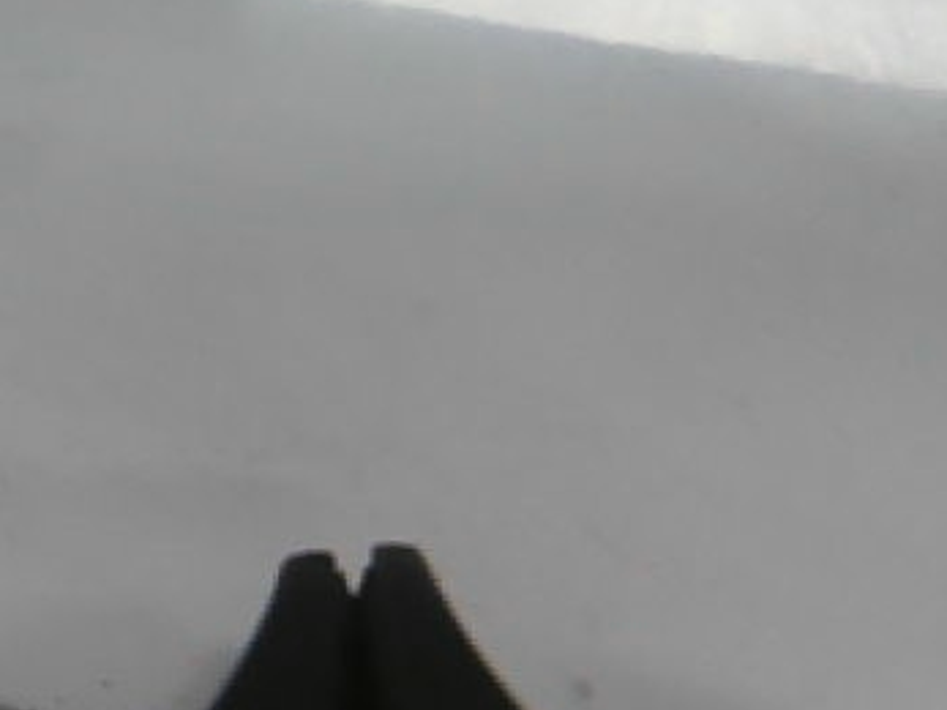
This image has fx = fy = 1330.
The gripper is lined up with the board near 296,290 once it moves 8 millimetres left and 9 millimetres up.
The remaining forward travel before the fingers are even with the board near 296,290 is 66 millimetres.
